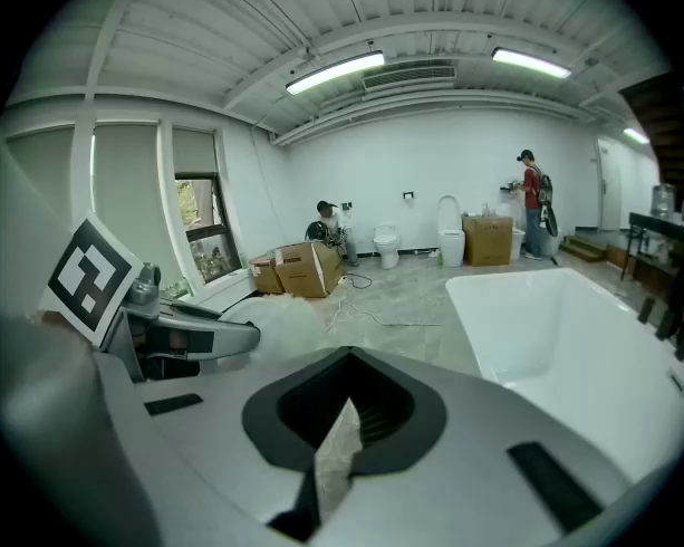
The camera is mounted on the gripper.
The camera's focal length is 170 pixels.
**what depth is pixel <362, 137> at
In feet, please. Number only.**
7.8

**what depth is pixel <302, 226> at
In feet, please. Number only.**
11.1

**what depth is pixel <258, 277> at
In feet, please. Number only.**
7.2

